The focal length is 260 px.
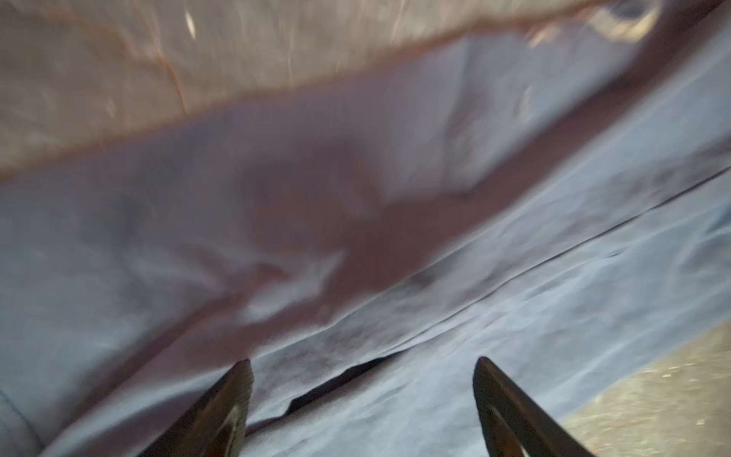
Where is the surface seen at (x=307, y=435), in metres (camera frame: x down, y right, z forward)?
(0.113, -0.032, 0.148)

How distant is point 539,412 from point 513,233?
0.09m

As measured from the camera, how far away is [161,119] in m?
0.10

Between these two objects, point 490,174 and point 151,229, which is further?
point 490,174

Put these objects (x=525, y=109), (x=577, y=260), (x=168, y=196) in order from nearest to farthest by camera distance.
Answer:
(x=168, y=196), (x=525, y=109), (x=577, y=260)

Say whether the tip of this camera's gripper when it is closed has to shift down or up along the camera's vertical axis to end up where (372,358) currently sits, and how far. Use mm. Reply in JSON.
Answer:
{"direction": "down", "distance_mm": 20}

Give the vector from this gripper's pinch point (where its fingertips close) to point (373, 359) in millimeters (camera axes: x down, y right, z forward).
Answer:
(20, 7, 53)

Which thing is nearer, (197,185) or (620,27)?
(197,185)

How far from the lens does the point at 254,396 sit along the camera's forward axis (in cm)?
13.6

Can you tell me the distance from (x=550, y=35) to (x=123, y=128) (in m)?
0.19

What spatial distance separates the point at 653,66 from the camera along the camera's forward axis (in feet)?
0.46

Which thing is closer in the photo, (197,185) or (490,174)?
(197,185)

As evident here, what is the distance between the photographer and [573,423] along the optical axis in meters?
0.20

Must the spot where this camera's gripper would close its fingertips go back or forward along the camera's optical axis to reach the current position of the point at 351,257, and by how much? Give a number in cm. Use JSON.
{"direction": "forward", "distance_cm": 3.6}

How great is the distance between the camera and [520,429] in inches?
2.67

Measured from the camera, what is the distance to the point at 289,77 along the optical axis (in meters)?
0.11

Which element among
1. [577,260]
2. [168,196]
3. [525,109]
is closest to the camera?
[168,196]

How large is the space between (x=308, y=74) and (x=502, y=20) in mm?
93

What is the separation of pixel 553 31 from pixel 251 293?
18.8 centimetres

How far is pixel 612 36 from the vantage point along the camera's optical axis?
13.1 cm

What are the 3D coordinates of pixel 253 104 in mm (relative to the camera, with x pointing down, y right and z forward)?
(-47, -45, 106)

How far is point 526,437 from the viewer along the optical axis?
0.215 feet

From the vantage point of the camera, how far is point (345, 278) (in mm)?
133

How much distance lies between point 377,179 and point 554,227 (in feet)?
0.34

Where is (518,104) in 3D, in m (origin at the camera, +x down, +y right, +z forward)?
(-0.057, 0.077, 0.127)

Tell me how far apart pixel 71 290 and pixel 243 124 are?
0.10 metres

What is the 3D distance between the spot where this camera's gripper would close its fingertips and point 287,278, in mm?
55
